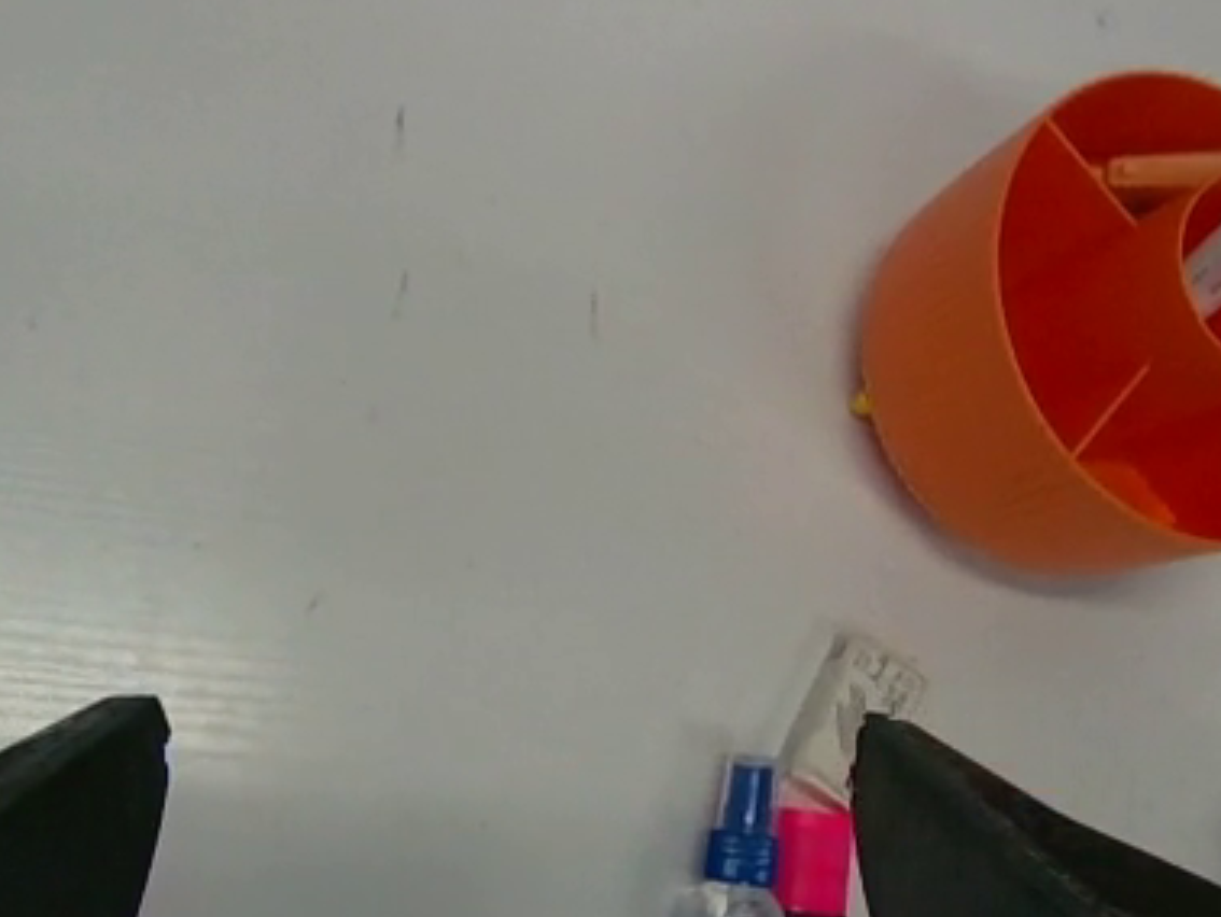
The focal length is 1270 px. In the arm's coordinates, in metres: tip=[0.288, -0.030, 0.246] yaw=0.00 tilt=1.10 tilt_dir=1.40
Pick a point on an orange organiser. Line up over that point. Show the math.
Orange organiser: at (1080, 421)
Going straight down, the gripper lands at: (280, 792)
Offset right in the picture ≈ 0.219 m
Offset up in the picture ≈ 0.109 m
Picture right, in the arm's axes = (cos(yaw), sin(yaw)) = (cos(0.00), sin(0.00)) = (1.000, 0.000)
Picture up, in the arm's axes = (-sin(yaw), cos(yaw)) = (0.000, 1.000)
Move = offset right × picture right + offset up × picture up = 0.219 × (1.000, 0.000) + 0.109 × (0.000, 1.000) = (0.219, 0.109) m
Target = tip + move = (0.288, -0.030) + (0.219, 0.109) = (0.507, 0.079) m
Length of the move = √(0.219² + 0.109²) = 0.245 m
Lined up already (within 0.02 m)? 0.245 ≥ 0.02, so no
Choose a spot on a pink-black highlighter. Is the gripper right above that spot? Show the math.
Pink-black highlighter: at (815, 870)
Going straight down, the gripper lands at: (280, 792)
Offset right in the picture ≈ 0.166 m
Offset up in the picture ≈ -0.023 m
Picture right, in the arm's axes = (cos(yaw), sin(yaw)) = (cos(0.00), sin(0.00)) = (1.000, 0.000)
Picture up, in the arm's axes = (-sin(yaw), cos(yaw)) = (0.000, 1.000)
Move = offset right × picture right + offset up × picture up = 0.166 × (1.000, 0.000) + (-0.023) × (0.000, 1.000) = (0.166, -0.023) m
Target = tip + move = (0.288, -0.030) + (0.166, -0.023) = (0.454, -0.053) m
Length of the move = √(0.166² + (-0.023)²) = 0.168 m
Lined up (within 0.02 m)? 0.168 ≥ 0.02, so no
